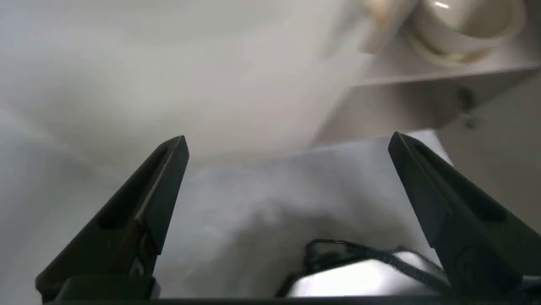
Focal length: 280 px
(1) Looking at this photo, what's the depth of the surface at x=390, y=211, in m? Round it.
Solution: Around 0.78 m.
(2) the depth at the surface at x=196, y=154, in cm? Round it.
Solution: Around 54 cm.
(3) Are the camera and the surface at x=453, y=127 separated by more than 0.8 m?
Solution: No.
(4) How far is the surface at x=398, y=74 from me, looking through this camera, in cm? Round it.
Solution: Around 41 cm.
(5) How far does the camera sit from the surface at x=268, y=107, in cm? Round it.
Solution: Around 39 cm.
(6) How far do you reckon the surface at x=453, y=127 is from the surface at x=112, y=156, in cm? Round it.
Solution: Around 72 cm.
